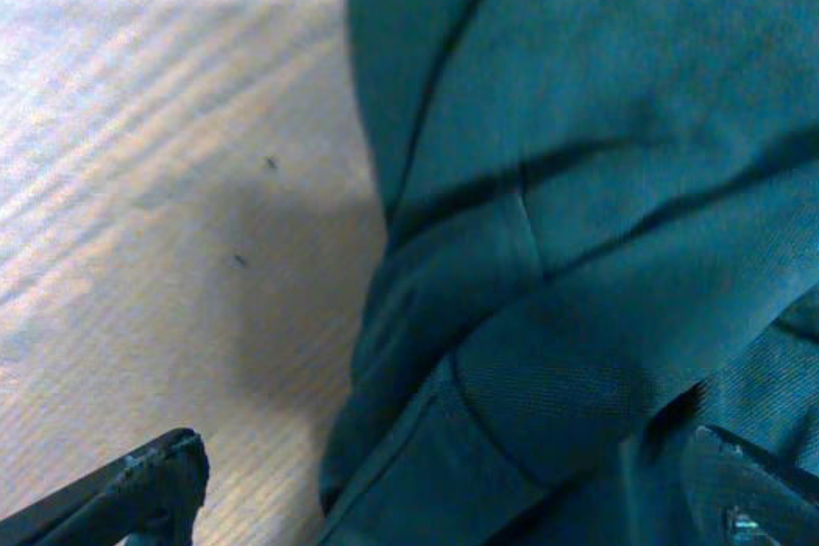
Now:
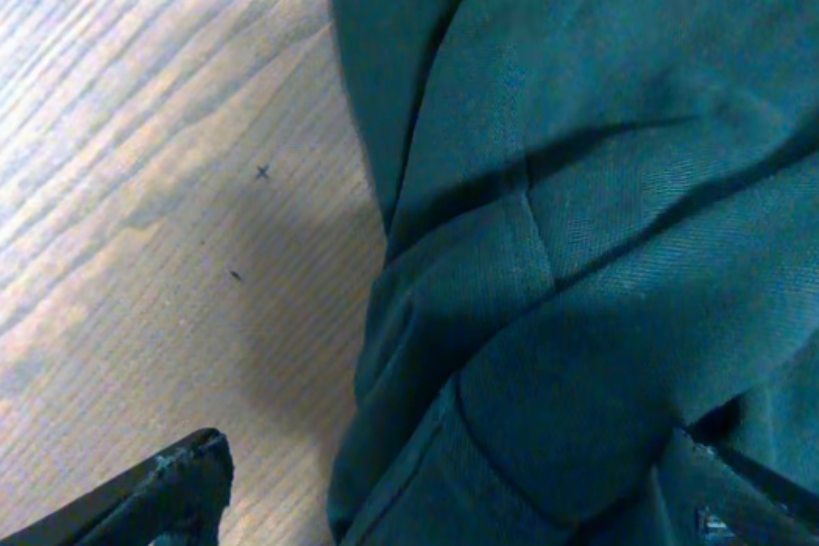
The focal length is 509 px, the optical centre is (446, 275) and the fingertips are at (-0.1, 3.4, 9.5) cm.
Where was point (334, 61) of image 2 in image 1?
[346, 65]
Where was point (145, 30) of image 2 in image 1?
[164, 22]
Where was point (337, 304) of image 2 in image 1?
[337, 290]
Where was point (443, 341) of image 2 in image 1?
[440, 323]
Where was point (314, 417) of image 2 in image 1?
[308, 395]
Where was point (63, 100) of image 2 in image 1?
[80, 83]
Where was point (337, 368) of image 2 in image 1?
[333, 351]
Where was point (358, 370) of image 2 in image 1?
[355, 351]
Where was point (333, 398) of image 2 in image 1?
[327, 378]
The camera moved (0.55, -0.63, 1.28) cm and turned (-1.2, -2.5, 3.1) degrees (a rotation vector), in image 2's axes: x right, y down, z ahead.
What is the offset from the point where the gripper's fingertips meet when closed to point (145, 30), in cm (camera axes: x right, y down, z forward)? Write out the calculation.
Same point in image 1: (164, 22)
Lens distortion: small
Corrected for the turn = (164, 22) rotated by (1.2, 2.5, -3.1) degrees = (176, 30)
Parallax in x = 176 − 145 = 31 px
Pixels from centre = 176 − 446 = -270 px
Depth = (focal length × move right − pixels from centre × move ahead) / parallax = (509 × 0.55 − (-270) × 1.28) / 31 = (279.95 − (-345.6)) / 31 = 625.55 / 31 = 20.2 cm
Right of the camera ≈ -12.1 cm
Down from the camera ≈ -9.9 cm
From the fingertips = (right, down, depth) − fingertips = (-12.1, -9.9, 20.2) − (-0.1, 3.4, 9.5) = (-12.0, -13.3, 10.7) cm
Between the fingers? no
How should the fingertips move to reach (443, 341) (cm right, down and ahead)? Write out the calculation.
Same point in image 1: (440, 323)
Lens distortion: small
Corrected for the turn = (440, 323) rotated by (1.2, 2.5, -3.1) degrees = (465, 312)
Parallax in y = 312 − 341 = -29 px
Pixels from centre = 312 − 275 = 37 px
Depth = (focal length × move down − pixels from centre × move ahead) / parallax = (509 × (-0.63) − 37 × 1.28) / (-29) = (-320.67 − 47.36) / (-29) = -368.03 / (-29) = 12.7 cm
Right of the camera = (x − centre x) × depth / focal length = (443 − 446) × 12.7 / 509 = -0.1 cm
Down from the camera = (y − centre y) × depth / focal length = (341 − 275) × 12.7 / 509 = 1.6 cm
From the fingertips = (right, down, depth) − fingertips = (-0.1, 1.6, 12.7) − (-0.1, 3.4, 9.5) = (0.0, -1.8, 3.2) cm
Between the fingers? no
